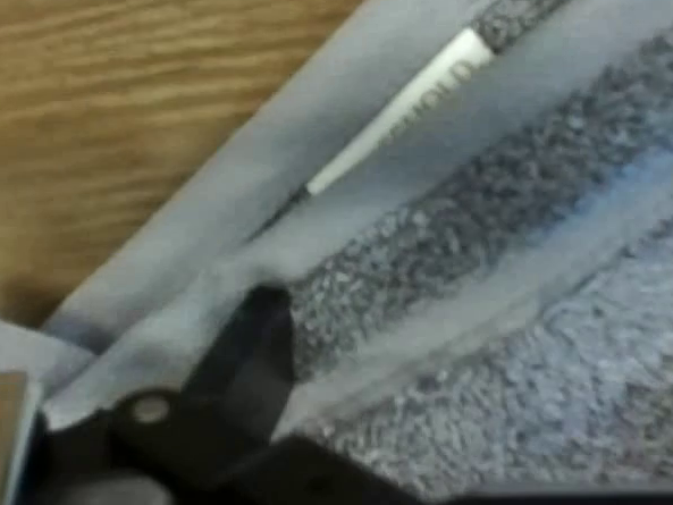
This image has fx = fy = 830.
### In this image, is the thin white label at (406,107) over 30 cm away from the camera? Answer yes or no.
No

### Ranking pixel (9,104) and pixel (328,480) by distance from the camera, which comes out farther?
pixel (9,104)

### What's the z-distance of pixel (93,401) from the camera (centimetres)? Leave out the unit.
16.3

### i need the depth for pixel (352,77)
Answer in centimetres. Leave out the unit.
15.1

### Find the depth of pixel (328,101). Answer in centimetres. Leave out the unit.
15.2

### Give me the range from the camera to pixel (84,40). Answer in centimetres. Leave out the unit.
15.8

